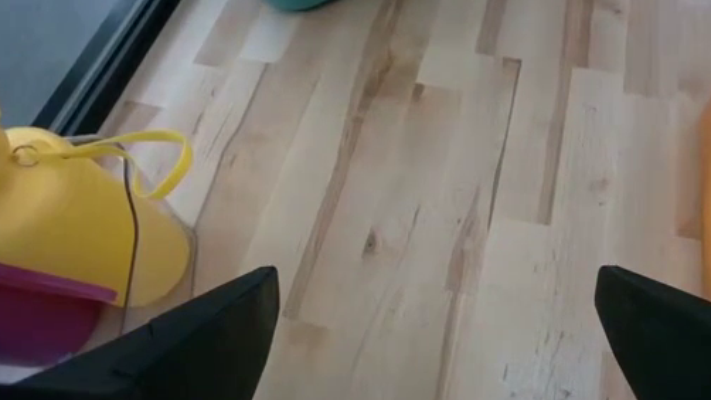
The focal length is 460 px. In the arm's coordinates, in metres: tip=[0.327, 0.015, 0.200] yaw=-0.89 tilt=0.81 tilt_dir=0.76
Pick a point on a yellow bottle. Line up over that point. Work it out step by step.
Yellow bottle: pixel (37, 217)
Where the gripper would land: (442, 375)
Offset right in the picture: about -0.195 m
Offset up in the picture: about 0.061 m
Picture right, in the arm's axes = (cos(yaw), sin(yaw)) = (cos(-0.89), sin(-0.89)) = (0.629, -0.777)
Picture up, in the arm's axes = (-sin(yaw), cos(yaw)) = (0.777, 0.629)
Move = offset right * picture right + offset up * picture up = -0.195 * (0.629, -0.777) + 0.061 * (0.777, 0.629) = (-0.075, 0.190) m
Goal = tip + move = (0.327, 0.015) + (-0.075, 0.190) = (0.252, 0.205) m
Length of the move = sqrt((-0.075)^2 + 0.190^2) = 0.204 m
Lined up already (within 0.02 m)? 0.204 >= 0.02, so no
